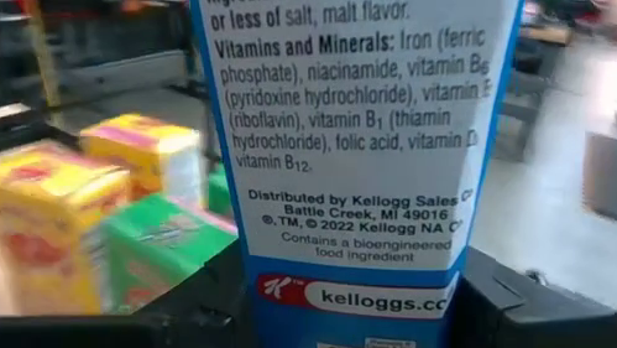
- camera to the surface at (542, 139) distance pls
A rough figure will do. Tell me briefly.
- Approximately 3.0 meters.
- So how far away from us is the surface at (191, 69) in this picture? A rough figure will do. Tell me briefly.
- Maybe 3.6 meters.
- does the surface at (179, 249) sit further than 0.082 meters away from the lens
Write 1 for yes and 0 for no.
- 1
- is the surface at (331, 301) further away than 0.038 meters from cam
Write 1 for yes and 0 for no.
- 1
